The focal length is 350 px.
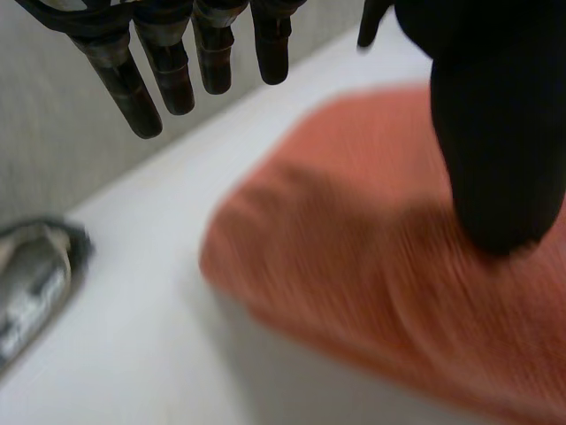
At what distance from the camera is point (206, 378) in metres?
0.185

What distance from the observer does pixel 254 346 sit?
191 millimetres

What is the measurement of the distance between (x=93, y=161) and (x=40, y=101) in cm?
11.3

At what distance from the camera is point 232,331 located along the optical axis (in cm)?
20.5

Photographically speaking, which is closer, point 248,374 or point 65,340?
point 248,374

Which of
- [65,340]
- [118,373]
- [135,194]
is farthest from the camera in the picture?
[135,194]

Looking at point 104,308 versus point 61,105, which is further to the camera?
point 61,105

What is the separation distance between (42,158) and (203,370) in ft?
1.707

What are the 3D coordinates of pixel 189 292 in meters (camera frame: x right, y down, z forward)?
(-0.067, 0.055, 0.247)

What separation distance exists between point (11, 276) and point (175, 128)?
39.6cm

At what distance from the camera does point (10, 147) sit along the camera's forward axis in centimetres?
52.0

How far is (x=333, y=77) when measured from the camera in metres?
0.519

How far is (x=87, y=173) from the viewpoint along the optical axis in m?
0.584

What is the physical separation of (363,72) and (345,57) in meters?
0.134

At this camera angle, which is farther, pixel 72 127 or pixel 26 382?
pixel 72 127

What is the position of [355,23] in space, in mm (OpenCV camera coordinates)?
(163, -441, 792)

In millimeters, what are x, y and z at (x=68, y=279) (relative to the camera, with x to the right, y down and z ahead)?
(-196, 58, 313)

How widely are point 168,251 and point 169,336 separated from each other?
0.101m

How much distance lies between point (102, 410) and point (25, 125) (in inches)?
19.76

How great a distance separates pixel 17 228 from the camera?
30.3 cm

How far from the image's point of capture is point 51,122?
1.768ft

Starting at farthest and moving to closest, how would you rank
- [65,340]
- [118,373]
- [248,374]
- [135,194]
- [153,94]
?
[153,94], [135,194], [65,340], [118,373], [248,374]

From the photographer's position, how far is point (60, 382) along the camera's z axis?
22.8 centimetres
